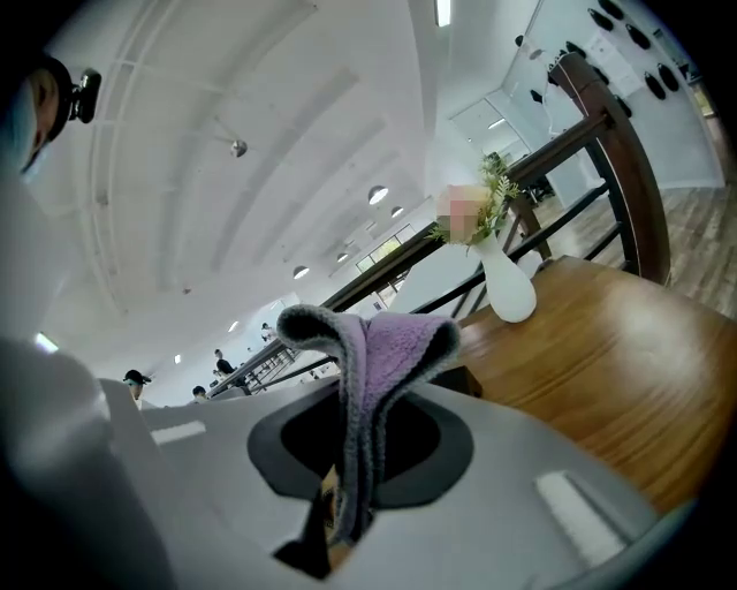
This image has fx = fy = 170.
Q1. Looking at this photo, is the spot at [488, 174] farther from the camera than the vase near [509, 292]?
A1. no

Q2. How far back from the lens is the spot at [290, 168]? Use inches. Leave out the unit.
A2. 123.1

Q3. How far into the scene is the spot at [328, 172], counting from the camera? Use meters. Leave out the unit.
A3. 3.674

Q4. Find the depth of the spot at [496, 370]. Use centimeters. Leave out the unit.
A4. 29.5

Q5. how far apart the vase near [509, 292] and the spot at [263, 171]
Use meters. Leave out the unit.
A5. 4.256

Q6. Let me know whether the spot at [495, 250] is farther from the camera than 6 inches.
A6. yes

